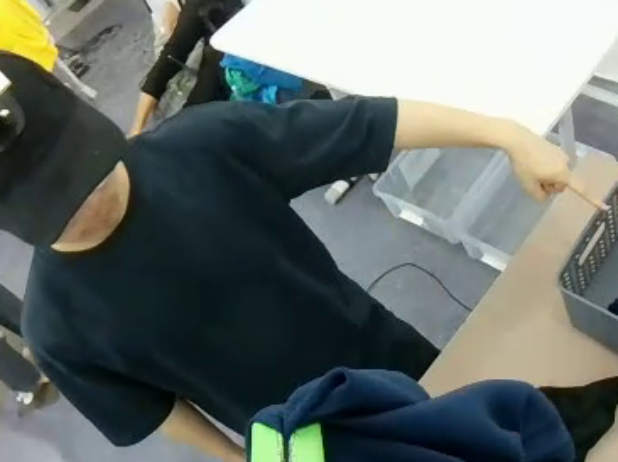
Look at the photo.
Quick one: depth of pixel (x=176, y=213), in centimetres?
It's about 74.2 centimetres away.
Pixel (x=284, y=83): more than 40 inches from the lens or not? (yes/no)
Yes
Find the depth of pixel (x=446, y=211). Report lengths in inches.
Roughly 86.9 inches from the viewpoint.
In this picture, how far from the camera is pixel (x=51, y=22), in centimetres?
About 540.7 centimetres.
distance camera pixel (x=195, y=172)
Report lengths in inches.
About 30.3 inches from the camera.
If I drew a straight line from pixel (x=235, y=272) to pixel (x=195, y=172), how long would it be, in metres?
approx 0.141 metres
